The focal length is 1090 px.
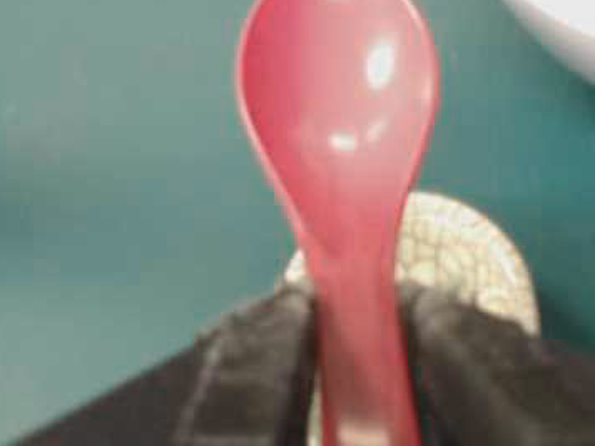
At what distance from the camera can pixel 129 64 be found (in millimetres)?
363

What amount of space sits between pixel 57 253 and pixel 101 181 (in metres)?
0.028

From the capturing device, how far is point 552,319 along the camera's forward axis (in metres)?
0.278

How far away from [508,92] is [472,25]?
3.1 cm

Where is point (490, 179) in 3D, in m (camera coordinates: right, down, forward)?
(0.055, -0.012, 0.309)

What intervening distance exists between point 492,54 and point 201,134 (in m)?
0.093

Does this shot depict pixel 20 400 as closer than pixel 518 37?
Yes

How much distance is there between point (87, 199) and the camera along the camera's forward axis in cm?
33.0

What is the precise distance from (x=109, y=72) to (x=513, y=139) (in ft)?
0.445

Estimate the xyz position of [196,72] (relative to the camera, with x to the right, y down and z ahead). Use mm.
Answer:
(-33, -49, 356)

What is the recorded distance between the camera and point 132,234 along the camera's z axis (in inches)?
12.56

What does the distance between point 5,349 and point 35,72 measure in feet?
0.359

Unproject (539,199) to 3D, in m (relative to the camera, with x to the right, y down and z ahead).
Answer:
(0.067, -0.006, 0.302)

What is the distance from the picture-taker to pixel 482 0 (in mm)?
353

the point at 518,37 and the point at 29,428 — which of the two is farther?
the point at 518,37

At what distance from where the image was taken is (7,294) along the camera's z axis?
1.028 feet

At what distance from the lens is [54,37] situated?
0.378 meters

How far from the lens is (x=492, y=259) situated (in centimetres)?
26.0

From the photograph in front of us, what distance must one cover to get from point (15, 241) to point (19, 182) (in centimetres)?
2.3

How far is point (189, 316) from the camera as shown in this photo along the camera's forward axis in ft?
0.978

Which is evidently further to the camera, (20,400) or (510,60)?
(510,60)
